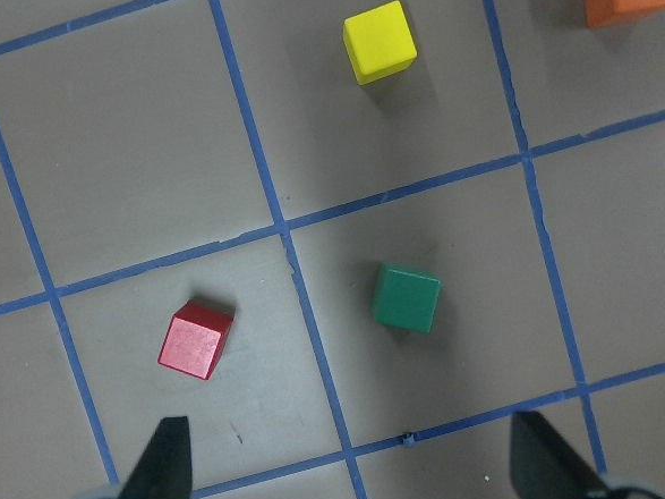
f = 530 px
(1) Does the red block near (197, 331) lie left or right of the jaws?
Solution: left
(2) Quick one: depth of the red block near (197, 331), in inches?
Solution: 18.4 in
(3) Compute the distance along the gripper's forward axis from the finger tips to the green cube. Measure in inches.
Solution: 11.7 in
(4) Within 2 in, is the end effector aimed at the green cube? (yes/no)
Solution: no
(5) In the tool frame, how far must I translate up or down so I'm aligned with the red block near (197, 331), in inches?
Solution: 2.4 in down
